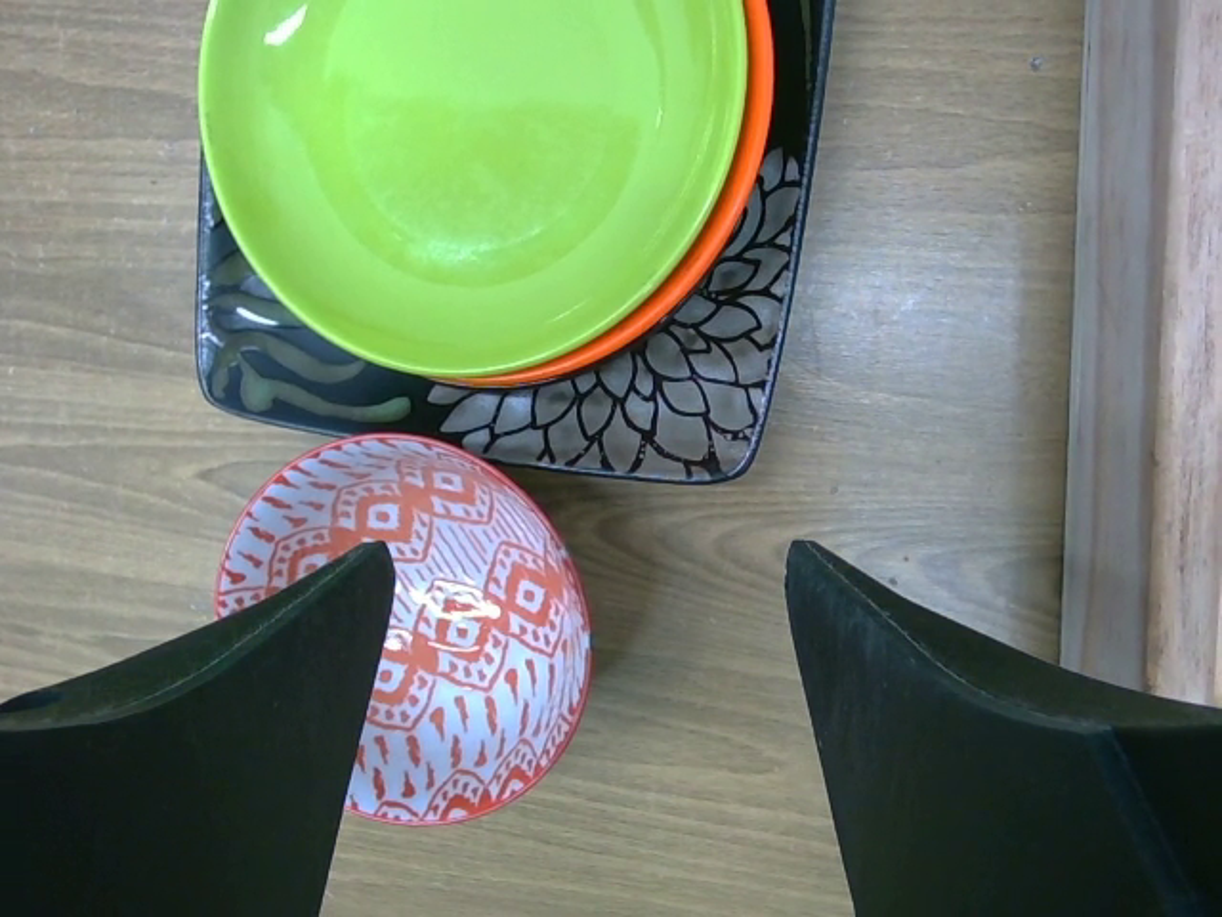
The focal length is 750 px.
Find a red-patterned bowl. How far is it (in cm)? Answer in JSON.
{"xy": [482, 686], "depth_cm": 25.8}
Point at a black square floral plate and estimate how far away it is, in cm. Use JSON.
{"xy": [673, 409], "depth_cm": 23.3}
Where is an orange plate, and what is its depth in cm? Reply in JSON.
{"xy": [757, 115], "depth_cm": 18.3}
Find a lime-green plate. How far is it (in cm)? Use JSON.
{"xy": [461, 182], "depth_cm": 20.9}
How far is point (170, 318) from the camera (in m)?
0.279
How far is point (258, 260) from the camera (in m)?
0.208
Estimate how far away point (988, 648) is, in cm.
9.0
